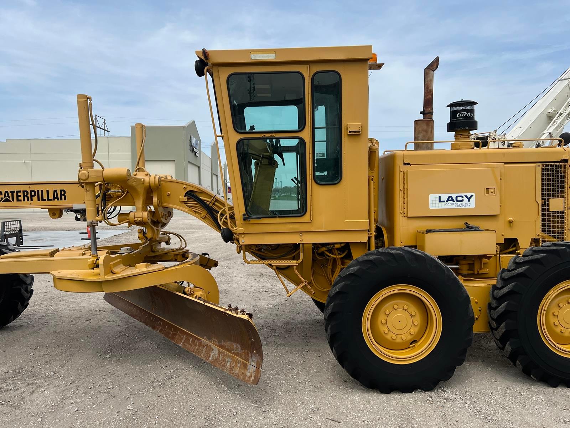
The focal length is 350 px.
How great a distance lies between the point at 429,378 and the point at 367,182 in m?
1.76

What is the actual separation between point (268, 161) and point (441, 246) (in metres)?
1.82

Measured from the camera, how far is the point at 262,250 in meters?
3.79

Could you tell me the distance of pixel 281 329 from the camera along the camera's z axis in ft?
14.5

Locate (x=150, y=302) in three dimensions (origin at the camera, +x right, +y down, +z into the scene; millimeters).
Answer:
(-1531, 1004, 4031)

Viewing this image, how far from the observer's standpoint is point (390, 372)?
9.58 ft

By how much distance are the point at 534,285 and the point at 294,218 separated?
6.92 ft

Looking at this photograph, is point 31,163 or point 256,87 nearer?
point 256,87

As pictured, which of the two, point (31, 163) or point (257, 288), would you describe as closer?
point (257, 288)

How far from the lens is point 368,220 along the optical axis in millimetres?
3385

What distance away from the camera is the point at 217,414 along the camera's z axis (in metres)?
2.72

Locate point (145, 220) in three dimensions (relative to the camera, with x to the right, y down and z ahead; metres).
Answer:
(-1.51, 0.07, 3.85)

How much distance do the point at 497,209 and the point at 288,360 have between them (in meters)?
2.56

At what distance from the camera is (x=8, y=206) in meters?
3.94

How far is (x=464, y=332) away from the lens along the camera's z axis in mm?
2922

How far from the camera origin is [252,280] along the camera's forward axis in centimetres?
707

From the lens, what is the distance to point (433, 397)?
2.88 m

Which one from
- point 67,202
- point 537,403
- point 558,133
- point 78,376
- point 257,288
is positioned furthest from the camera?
point 558,133

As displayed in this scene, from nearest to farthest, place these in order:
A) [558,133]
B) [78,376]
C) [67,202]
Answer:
1. [78,376]
2. [67,202]
3. [558,133]

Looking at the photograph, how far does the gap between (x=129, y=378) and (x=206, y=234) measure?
38.9ft

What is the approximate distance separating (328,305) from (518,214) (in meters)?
2.20

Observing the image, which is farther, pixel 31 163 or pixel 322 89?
pixel 31 163

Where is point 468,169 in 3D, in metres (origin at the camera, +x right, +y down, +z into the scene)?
(1.79, -0.43, 3.45)
